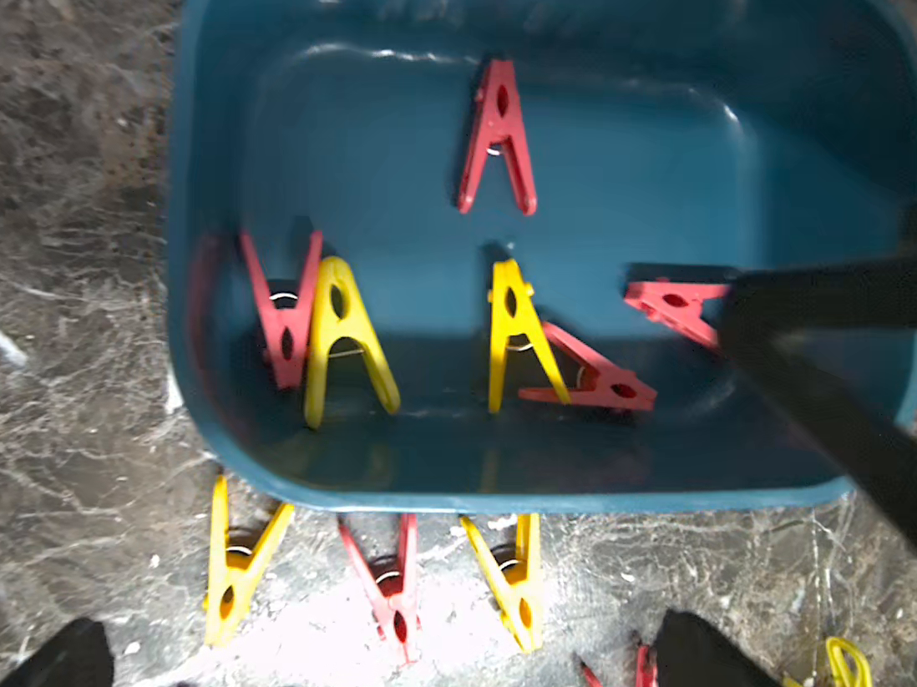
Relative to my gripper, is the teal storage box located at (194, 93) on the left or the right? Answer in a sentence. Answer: For alignment with the teal storage box located at (194, 93), the direction of travel is left.
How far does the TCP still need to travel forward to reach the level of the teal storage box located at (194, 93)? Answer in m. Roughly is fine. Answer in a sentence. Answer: Along the tool axis, the teal storage box located at (194, 93) sits beyond the tool tip by 0.10 meters.
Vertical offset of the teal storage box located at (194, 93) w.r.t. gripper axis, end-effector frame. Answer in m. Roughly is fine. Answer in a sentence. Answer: Viewed through the wrist-mounted camera, the teal storage box located at (194, 93) is displaced vertically from the gripper's boresight by 0.07 meters up.
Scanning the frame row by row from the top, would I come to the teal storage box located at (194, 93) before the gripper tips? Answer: Yes.
